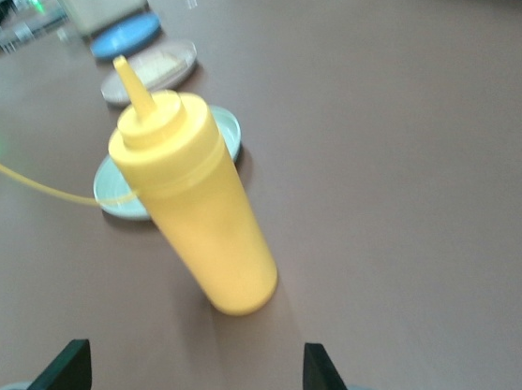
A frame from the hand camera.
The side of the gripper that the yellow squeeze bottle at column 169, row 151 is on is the left.
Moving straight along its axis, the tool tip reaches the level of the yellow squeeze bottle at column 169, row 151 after 3.0 centimetres.
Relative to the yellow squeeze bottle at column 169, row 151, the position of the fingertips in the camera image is lower.
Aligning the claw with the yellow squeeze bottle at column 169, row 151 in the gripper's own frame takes 1.7 centimetres to the left and 9.1 centimetres up.
